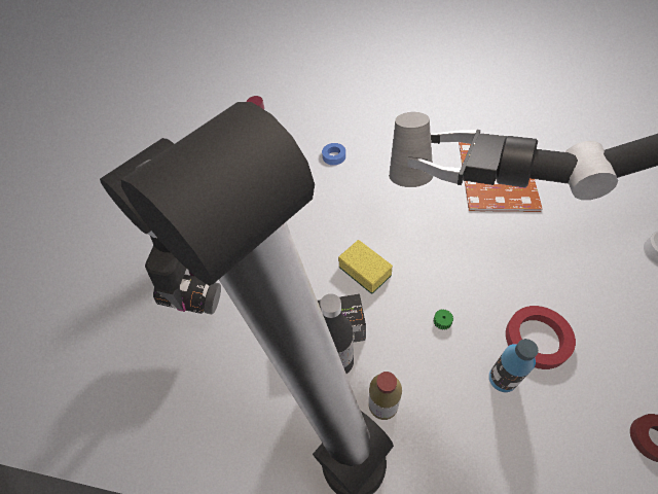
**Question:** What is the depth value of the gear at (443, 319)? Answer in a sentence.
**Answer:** From where the picture was taken, the gear at (443, 319) is about 829 mm away.

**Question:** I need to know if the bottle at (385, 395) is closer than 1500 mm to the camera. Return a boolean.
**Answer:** true

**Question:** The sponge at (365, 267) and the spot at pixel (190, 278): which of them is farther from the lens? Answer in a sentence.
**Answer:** Depth comparison of the sponge at (365, 267) and the spot at pixel (190, 278): the farther is the sponge at (365, 267).

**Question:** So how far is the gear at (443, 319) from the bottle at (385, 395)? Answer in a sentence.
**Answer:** The segment joining the gear at (443, 319) and the bottle at (385, 395) has a length of 225 mm.

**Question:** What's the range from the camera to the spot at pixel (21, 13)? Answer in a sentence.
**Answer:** From the viewpoint of this photo, the spot at pixel (21, 13) is 1648 mm away.

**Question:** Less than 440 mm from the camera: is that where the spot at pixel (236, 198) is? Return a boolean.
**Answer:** true

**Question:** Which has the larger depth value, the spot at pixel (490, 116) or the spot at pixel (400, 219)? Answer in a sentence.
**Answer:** Given the spot at pixel (490, 116) and the spot at pixel (400, 219), the farther one from the lens is the spot at pixel (490, 116).

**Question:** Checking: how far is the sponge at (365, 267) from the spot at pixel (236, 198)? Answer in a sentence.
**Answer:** The estimated distance from the spot at pixel (236, 198) to the sponge at (365, 267) is 658 mm.

